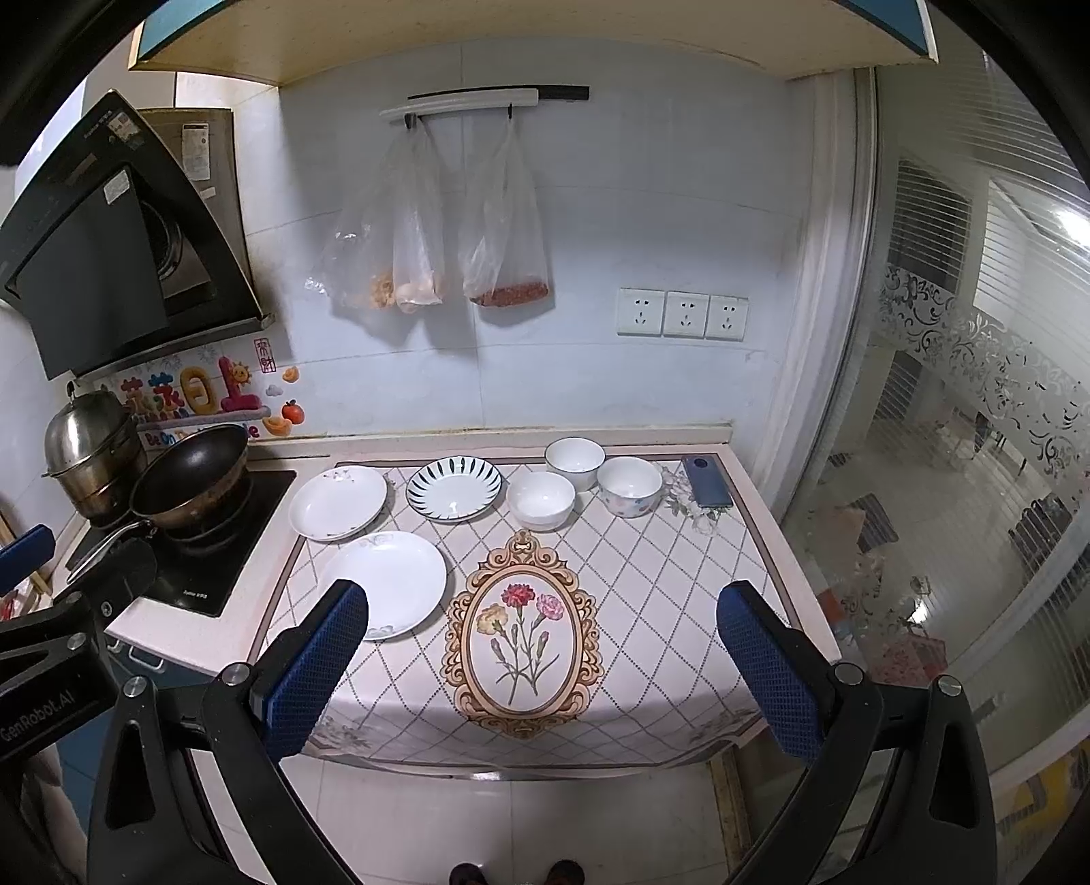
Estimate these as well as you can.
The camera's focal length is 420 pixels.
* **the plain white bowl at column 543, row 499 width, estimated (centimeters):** 12
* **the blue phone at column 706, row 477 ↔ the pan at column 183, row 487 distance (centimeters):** 112
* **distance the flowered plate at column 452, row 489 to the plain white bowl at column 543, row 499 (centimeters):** 18
